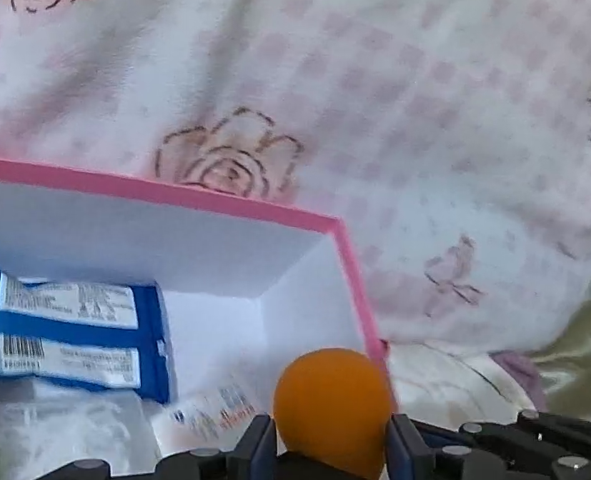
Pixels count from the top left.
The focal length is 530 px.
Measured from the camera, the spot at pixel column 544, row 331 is 19.9 inches away.
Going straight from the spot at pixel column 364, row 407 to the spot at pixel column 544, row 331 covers 16.9 inches.
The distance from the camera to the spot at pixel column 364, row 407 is 5.9 inches.
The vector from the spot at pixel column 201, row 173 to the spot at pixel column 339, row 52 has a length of 4.2 inches.
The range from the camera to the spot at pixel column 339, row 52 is 11.5 inches.
